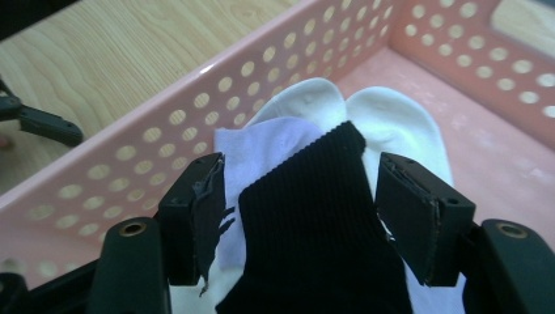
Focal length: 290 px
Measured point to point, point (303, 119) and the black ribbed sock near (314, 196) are 62 mm apart.
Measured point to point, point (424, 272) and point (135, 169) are 137 mm apart.
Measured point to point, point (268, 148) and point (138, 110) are 77 mm apart.
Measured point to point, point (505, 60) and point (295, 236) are 169 mm apart.
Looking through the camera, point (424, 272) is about 75 mm away.
